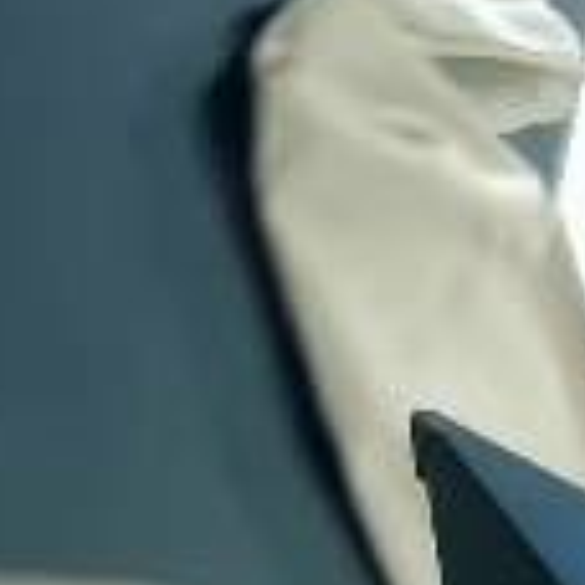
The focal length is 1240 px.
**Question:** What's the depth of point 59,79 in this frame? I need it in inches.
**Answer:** roughly 16 in

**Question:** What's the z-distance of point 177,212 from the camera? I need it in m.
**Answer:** roughly 0.42 m

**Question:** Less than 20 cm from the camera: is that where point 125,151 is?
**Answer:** no

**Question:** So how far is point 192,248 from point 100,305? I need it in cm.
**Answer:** roughly 4 cm

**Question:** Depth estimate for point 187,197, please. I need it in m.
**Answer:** roughly 0.43 m

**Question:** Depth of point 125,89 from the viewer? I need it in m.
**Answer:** roughly 0.42 m

